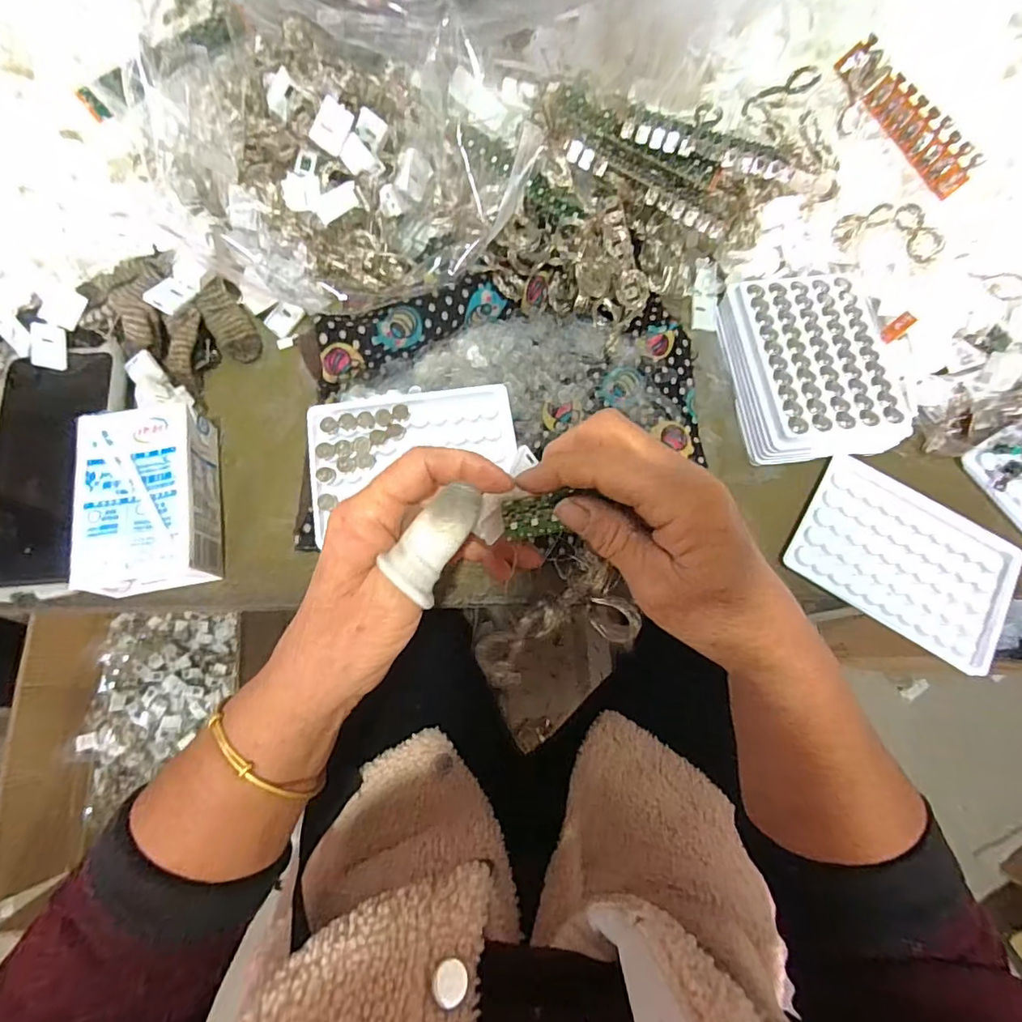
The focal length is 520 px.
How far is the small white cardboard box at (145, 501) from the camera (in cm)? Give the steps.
Edge pixels: (145, 408), (145, 593)
Physical size: about 11.6 cm
Size in pixels = 593 - 408 = 185 px
Depth = focal length * physical size / size in pixels = 520 * 11.6 / 185 = 32.6 cm
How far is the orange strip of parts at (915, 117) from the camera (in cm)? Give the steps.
Edge pixels: (849, 49), (964, 184)
Physical size: about 11.4 cm
Size in pixels = sqrt((964 - 849)^2 + (184 - 49)^2) = 177 px
Depth = focal length * physical size / size in pixels = 520 * 11.4 / 177 = 33.5 cm
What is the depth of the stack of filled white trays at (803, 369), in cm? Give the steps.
Edge pixels: (734, 409), (914, 410)
Physical size: about 12.5 cm
Size in pixels = sqrt((914 - 734)^2 + (410 - 409)^2) = 180 px
Depth = focal length * physical size / size in pixels = 520 * 12.5 / 180 = 36.1 cm
